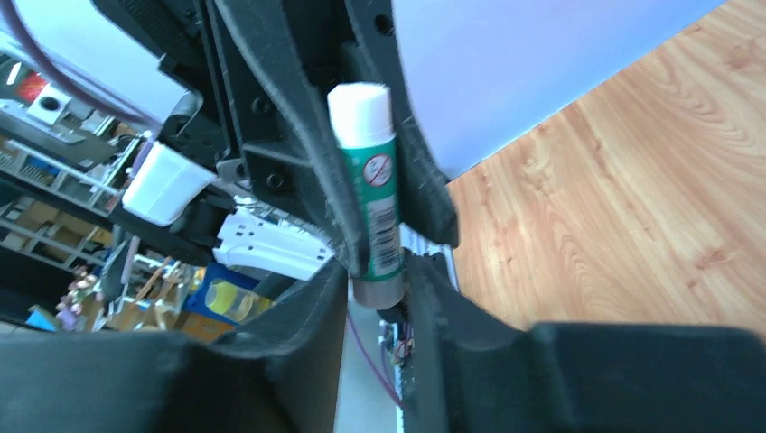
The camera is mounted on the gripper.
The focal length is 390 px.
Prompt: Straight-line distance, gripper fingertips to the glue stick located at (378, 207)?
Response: Roughly 1.5 inches

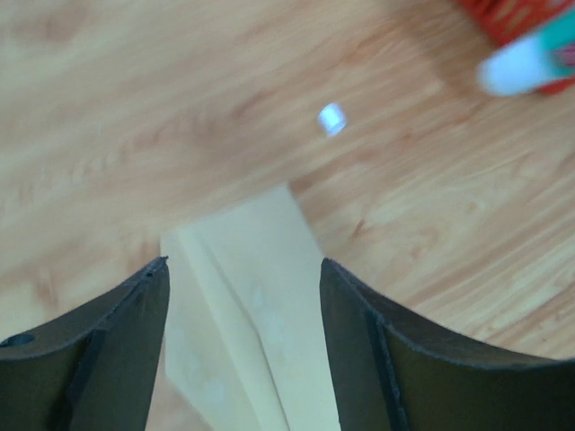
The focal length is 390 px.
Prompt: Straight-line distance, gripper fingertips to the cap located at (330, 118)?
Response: Roughly 10.3 inches

